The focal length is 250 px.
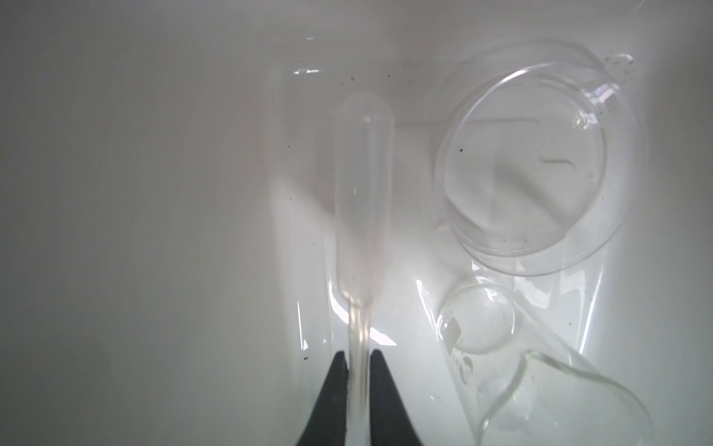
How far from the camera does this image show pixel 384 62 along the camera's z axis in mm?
125

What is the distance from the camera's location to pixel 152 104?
135mm

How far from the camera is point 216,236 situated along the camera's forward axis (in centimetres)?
15.1

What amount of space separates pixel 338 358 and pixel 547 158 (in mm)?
139

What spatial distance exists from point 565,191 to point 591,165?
17mm

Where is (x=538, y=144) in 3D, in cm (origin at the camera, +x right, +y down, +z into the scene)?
(9.5, -3.9, 13.1)

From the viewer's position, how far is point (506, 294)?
6.01 inches

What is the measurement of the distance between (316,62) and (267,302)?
133 millimetres

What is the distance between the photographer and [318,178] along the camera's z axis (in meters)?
0.140

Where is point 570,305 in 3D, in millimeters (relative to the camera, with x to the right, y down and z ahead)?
(131, 47, 153)

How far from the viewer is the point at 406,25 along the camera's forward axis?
12.1 cm

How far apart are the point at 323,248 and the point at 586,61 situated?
161 millimetres

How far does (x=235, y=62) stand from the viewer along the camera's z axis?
0.420 ft

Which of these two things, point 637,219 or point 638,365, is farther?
point 638,365

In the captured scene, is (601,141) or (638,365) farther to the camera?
(638,365)

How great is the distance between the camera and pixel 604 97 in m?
0.125

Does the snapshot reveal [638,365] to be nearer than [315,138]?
No

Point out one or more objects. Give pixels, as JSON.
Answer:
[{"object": "clear dropper", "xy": [362, 193]}]
